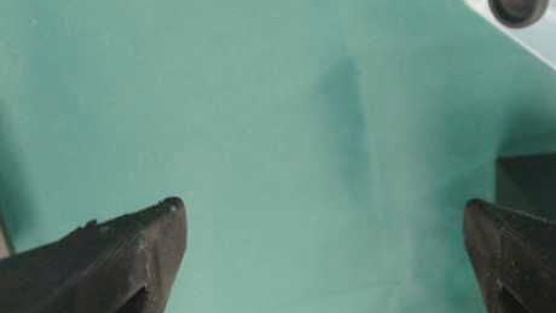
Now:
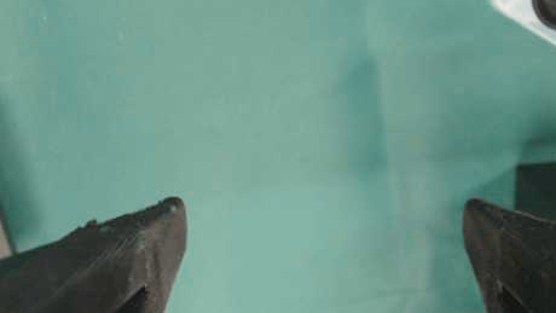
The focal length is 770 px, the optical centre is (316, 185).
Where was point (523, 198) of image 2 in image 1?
[503, 191]
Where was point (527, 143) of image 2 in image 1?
[505, 137]
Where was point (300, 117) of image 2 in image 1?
[282, 116]
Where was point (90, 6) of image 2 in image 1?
[77, 13]
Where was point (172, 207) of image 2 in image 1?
on the gripper
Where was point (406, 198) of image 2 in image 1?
[389, 193]
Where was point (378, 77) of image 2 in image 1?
[358, 76]
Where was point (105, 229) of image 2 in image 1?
on the gripper
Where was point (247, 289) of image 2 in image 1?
[236, 282]
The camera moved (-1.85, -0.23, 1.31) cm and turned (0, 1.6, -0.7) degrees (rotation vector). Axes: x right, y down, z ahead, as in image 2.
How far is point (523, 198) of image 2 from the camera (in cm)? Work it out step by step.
In image 1: (503, 191)
Lens distortion: small
Corrected for the turn = (503, 191) rotated by (0, -1.6, 0.7) degrees = (480, 193)
Shift in x = 480 − 523 = -43 px
Pixels from centre = 480 − 316 = 164 px
Depth = (focal length × move right − pixels from centre × move ahead) ÷ shift = (770 × (-1.85) − 164 × 1.31) ÷ (-43) = (-1424.5 − 214.84) ÷ (-43) = -1639.34 ÷ (-43) = 38.1 cm
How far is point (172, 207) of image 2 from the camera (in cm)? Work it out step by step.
In image 1: it moves with the camera, so can't triangulate
Depth ≈ 15.6 cm
